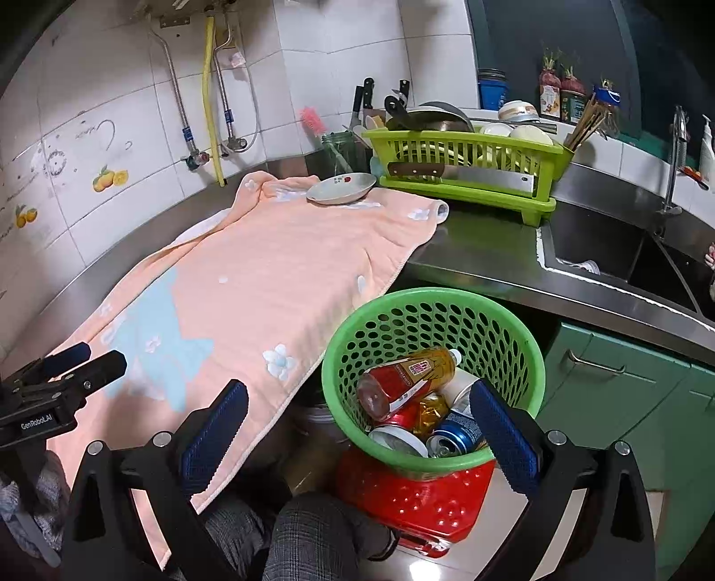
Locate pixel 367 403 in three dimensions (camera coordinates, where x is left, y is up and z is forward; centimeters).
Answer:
(-1.5, -13.2, 35.0)

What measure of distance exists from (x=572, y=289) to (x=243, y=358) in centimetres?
46.0

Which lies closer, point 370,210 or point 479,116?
point 370,210

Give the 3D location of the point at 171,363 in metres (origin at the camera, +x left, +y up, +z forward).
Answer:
(0.251, -0.080, 0.307)

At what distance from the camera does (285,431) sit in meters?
0.748

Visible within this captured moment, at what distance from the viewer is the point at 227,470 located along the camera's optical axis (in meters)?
0.227

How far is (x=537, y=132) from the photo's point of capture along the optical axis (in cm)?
36.1

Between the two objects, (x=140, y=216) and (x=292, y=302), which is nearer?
(x=292, y=302)

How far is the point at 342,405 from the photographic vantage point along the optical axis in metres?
0.286

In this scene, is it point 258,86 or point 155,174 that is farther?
point 258,86

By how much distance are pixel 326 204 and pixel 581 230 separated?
70.3 cm

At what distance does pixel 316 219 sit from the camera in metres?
0.573

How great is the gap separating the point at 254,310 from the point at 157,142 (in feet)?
1.853

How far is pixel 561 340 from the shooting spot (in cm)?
34.4

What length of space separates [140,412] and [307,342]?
24.5cm

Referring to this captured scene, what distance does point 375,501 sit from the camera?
1.277 ft

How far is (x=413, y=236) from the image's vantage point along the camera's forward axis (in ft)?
1.472
